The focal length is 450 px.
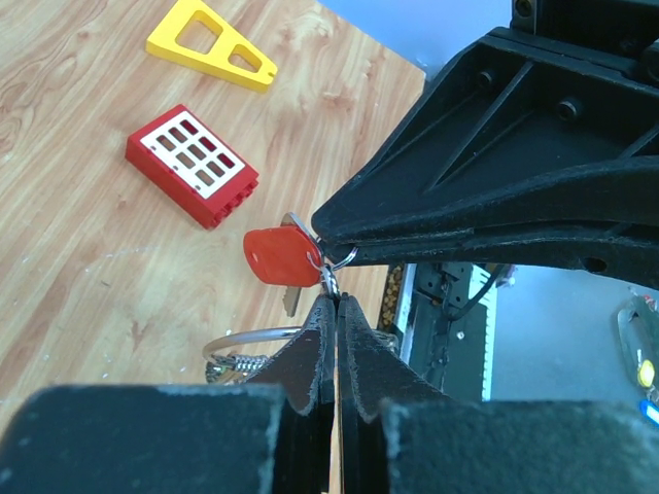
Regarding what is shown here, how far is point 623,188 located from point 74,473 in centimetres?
11.4

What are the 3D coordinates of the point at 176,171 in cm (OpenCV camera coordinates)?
(-12.9, -6.4, 37.9)

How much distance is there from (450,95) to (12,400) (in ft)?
1.076

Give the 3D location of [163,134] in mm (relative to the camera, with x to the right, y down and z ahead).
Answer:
(-143, -97, 387)

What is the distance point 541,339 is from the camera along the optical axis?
55.0 cm

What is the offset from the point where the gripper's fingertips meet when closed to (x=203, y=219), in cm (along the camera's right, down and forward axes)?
(-11.4, -4.3, 24.8)

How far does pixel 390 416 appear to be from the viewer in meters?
0.036

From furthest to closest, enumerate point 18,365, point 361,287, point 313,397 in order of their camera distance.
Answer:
point 361,287 → point 18,365 → point 313,397

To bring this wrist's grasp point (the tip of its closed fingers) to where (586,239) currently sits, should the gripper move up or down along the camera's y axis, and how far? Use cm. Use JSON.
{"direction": "up", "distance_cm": 2.1}

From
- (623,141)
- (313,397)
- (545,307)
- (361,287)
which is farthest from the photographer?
(545,307)

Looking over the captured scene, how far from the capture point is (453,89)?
141mm

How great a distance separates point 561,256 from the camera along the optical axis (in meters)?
0.126

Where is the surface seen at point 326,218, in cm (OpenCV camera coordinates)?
(-0.1, -0.9, 13.9)

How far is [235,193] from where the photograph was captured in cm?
39.8

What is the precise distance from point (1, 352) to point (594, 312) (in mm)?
684

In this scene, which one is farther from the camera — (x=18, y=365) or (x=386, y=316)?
(x=386, y=316)

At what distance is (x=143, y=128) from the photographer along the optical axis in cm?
38.2

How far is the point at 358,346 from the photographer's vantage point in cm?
10.0

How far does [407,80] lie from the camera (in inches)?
25.16

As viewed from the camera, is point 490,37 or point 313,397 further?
point 490,37

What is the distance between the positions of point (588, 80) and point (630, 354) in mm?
660

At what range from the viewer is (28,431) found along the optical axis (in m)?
0.032

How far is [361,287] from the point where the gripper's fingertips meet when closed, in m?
0.312

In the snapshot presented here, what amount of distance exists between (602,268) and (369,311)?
0.335m

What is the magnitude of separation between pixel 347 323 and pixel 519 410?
3.33 inches

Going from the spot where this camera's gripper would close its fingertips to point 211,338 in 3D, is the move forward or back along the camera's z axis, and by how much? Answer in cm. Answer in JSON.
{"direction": "forward", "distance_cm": 22.1}

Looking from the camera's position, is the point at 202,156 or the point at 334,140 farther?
the point at 334,140
